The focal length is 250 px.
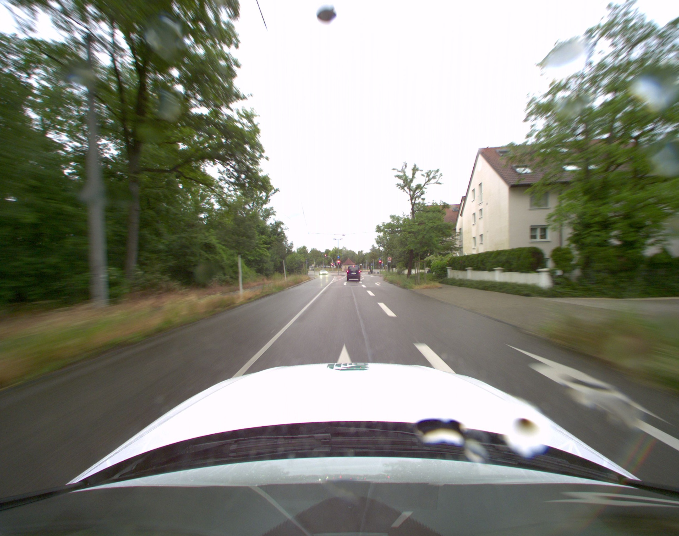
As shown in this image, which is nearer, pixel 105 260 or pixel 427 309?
pixel 427 309

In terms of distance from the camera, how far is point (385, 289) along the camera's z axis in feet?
59.4

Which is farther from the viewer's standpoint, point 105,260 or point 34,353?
point 105,260

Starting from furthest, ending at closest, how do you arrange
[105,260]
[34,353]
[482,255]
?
1. [482,255]
2. [105,260]
3. [34,353]

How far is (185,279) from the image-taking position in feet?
62.8

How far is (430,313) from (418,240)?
471 inches

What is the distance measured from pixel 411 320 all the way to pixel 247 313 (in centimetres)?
574

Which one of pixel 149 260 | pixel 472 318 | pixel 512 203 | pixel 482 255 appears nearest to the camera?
pixel 472 318

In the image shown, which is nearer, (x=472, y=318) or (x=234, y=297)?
(x=472, y=318)

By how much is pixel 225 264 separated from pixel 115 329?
17.2m

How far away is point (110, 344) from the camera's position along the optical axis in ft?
17.4

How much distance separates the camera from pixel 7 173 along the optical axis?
3874 millimetres

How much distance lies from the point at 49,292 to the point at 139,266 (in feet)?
15.0

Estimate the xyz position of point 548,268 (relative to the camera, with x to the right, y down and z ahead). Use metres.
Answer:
(9.85, 0.11, 12.26)

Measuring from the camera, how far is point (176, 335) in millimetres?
6296

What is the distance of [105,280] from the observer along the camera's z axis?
1018 cm

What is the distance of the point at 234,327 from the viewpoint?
6942 millimetres

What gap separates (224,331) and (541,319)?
7324 mm

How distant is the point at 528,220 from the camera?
812 inches

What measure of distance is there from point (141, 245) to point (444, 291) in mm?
19442

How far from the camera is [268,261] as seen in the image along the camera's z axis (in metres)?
35.4

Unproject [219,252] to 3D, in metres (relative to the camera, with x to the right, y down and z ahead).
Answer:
(-11.22, -1.23, 22.84)

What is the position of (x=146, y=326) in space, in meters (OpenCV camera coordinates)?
(-4.92, 1.47, 6.32)
